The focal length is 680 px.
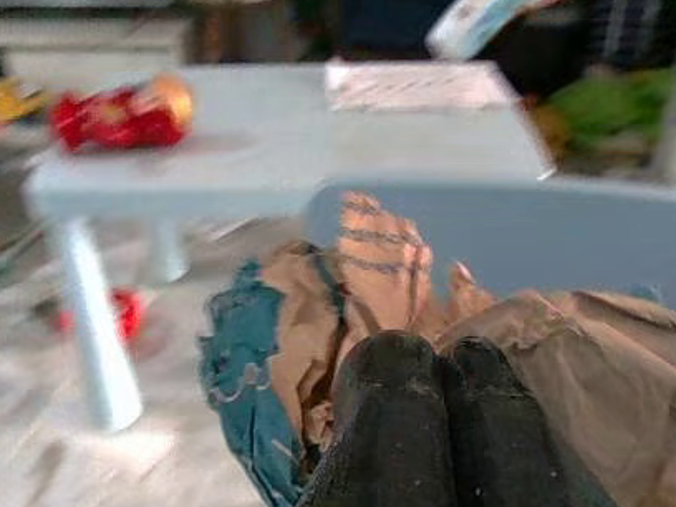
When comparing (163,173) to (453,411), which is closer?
(453,411)

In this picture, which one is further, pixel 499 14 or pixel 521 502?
pixel 499 14

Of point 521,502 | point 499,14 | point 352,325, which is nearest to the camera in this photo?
point 521,502

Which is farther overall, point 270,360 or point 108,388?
point 108,388

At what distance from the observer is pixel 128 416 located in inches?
45.41

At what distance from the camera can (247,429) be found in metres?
0.121

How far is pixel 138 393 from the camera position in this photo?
1.224 meters

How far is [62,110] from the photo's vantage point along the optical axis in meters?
0.981

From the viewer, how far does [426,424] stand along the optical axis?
6.9 centimetres

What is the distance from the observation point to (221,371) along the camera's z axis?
133 millimetres

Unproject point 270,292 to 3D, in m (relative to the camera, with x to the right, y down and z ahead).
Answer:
(-0.013, 0.008, 0.132)

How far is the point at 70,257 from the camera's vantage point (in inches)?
38.86

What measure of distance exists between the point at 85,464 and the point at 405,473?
116.3 centimetres

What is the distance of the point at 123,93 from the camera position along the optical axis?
0.994 m

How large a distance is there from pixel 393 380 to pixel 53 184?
950 mm

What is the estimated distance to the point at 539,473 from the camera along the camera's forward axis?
6.2 centimetres

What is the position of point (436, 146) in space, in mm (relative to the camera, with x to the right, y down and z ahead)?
(147, -157, 1008)

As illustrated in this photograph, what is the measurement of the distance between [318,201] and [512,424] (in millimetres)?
488

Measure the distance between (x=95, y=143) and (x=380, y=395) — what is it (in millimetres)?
996

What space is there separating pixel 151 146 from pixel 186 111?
0.076 metres

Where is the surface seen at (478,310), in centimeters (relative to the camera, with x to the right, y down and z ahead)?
(2.7, 1.1, 12.8)

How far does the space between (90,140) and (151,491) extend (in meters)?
0.539

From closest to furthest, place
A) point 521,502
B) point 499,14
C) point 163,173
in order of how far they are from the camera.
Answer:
point 521,502 → point 163,173 → point 499,14
